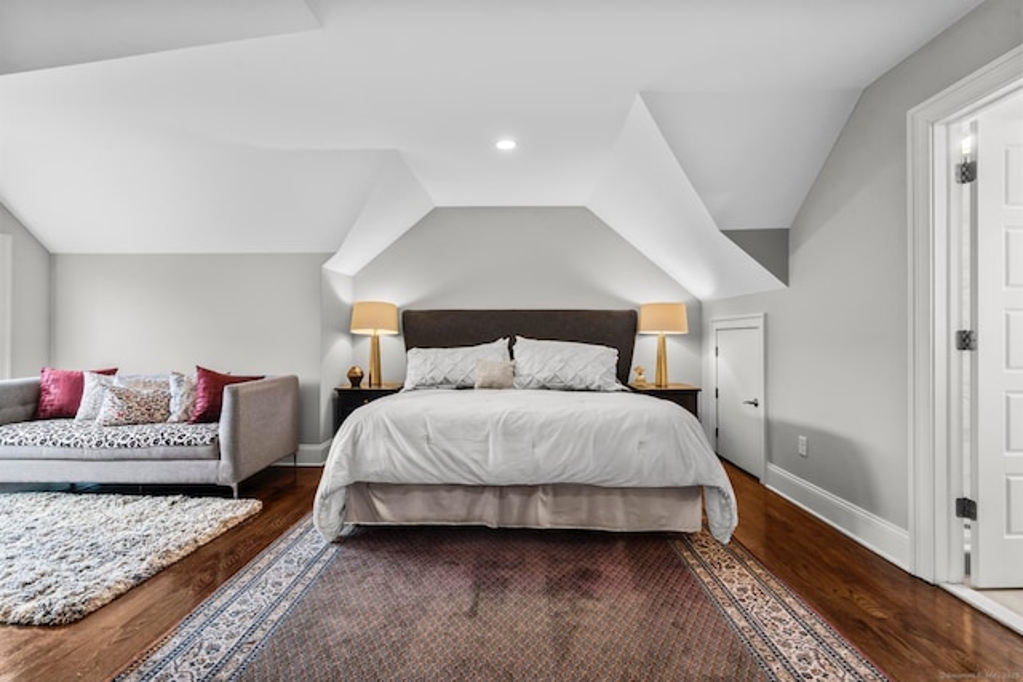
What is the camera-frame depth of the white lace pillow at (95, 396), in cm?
327.0
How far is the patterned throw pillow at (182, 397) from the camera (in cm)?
316.6
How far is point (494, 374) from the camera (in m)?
3.375
